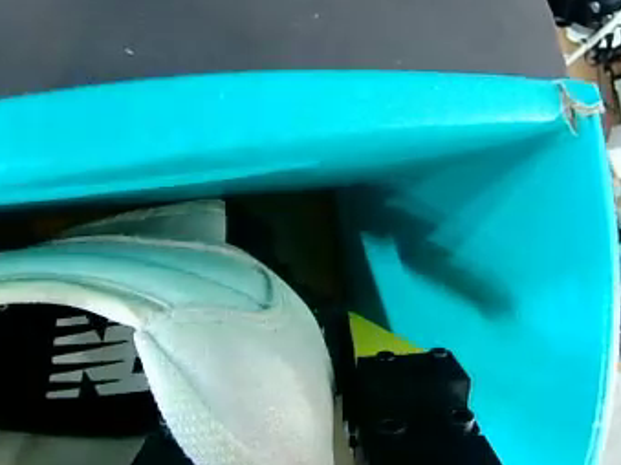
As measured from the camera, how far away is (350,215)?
0.162 m

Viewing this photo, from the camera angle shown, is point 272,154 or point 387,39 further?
point 387,39

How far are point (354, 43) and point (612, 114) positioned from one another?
6.852ft

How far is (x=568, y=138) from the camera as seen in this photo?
0.196 ft

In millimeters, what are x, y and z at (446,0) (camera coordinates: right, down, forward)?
(90, -149, 209)

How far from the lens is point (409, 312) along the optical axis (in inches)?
5.20

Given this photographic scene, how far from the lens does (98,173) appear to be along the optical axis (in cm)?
3.5

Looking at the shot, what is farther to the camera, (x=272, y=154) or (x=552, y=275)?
(x=552, y=275)

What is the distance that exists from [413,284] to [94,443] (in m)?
0.119

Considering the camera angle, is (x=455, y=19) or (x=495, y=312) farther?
(x=455, y=19)

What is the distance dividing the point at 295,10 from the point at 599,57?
1181mm

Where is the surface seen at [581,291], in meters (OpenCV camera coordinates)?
(0.054, 0.015, 0.064)

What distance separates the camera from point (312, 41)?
18.2 centimetres

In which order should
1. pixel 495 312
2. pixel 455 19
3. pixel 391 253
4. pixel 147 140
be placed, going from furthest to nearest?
1. pixel 455 19
2. pixel 391 253
3. pixel 495 312
4. pixel 147 140

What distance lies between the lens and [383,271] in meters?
0.146

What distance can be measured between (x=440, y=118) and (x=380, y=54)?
0.173 m

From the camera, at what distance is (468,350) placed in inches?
4.19

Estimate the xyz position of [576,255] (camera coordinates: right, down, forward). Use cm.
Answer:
(5.3, 0.7, 6.4)

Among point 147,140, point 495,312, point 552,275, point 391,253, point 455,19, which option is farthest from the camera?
point 455,19

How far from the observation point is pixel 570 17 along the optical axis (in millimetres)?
701

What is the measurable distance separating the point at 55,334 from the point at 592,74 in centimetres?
215.3

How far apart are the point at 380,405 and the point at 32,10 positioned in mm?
222

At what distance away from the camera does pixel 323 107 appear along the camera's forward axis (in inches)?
1.58
